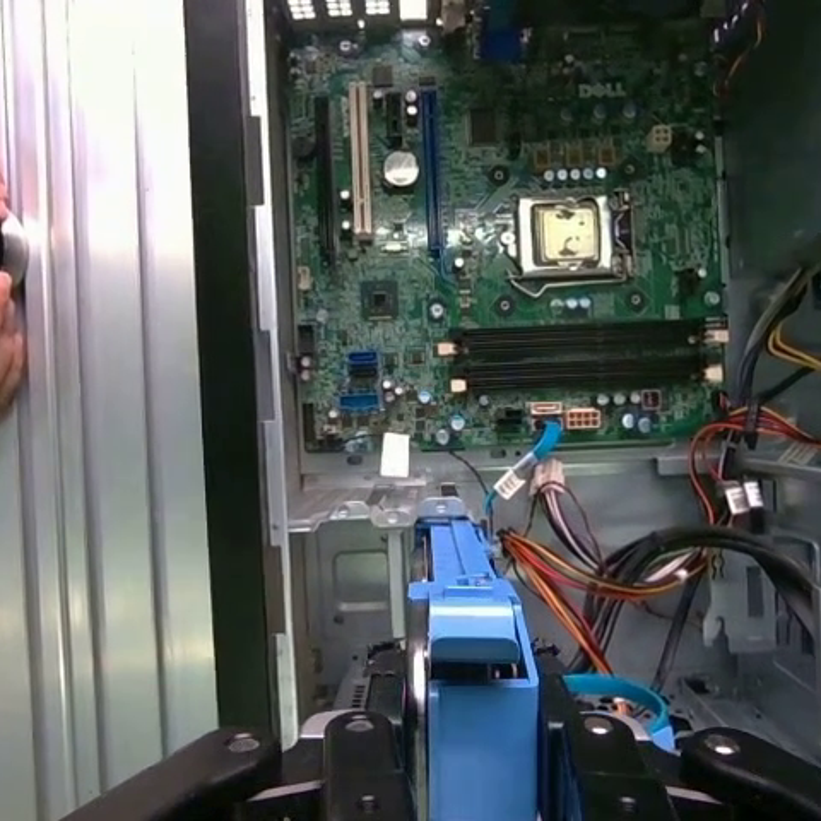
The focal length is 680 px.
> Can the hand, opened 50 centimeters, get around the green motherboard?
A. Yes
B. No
A
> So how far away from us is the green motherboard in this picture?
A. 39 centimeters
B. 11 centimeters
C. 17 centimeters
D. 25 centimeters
A
